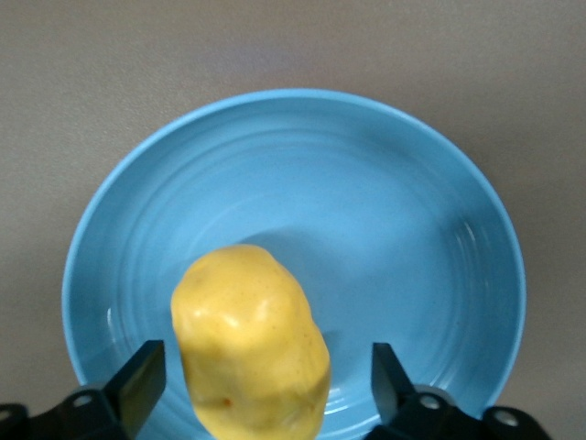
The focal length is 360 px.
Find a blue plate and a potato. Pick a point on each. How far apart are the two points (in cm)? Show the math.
Blue plate: at (403, 211), depth ≈ 15.9 cm
Potato: at (252, 344), depth ≈ 12.5 cm
Offset in the image plane ≈ 8.0 cm
Depth offset = 15.9 - 12.5 = 3.4 cm
Straight-line distance = √(offset in the image plane² + depth offset²) = √(8.0² + 3.4²) = 8.7 cm
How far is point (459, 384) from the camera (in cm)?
17.2
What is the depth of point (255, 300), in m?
0.127
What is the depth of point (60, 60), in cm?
14.8
